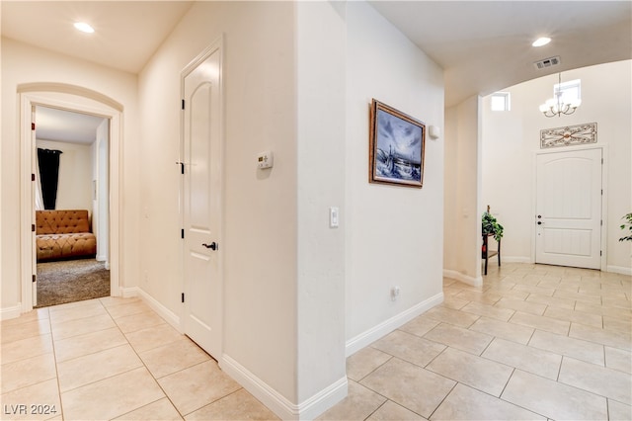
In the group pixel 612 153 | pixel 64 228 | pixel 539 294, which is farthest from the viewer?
pixel 64 228

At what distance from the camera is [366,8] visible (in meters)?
2.46

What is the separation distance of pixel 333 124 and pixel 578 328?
3135mm

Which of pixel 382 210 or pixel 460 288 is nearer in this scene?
pixel 382 210

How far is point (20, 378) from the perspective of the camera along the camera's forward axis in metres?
1.99

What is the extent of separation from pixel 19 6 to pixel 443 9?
3.73 m

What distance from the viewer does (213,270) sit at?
2232mm

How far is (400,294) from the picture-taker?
2887mm

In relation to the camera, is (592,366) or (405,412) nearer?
(405,412)

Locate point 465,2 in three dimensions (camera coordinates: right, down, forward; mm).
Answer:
(1251, -1738, 2424)

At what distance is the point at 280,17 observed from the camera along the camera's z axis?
1.64m

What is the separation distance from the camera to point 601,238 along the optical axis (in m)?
5.39

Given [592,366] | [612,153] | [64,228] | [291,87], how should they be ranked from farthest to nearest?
[64,228], [612,153], [592,366], [291,87]

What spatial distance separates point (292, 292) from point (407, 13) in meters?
2.58

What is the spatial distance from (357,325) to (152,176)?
2.80m

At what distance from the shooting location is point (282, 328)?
162 cm

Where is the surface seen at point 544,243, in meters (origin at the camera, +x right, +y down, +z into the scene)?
(4.77, 0.69, 6.05)

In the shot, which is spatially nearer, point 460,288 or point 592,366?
point 592,366

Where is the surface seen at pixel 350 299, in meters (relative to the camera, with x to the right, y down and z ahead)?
(0.28, 0.72, 2.35)

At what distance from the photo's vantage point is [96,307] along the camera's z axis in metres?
3.40

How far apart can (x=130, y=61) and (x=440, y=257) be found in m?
4.45

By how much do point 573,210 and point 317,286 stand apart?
649 cm

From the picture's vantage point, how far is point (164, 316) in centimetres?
305
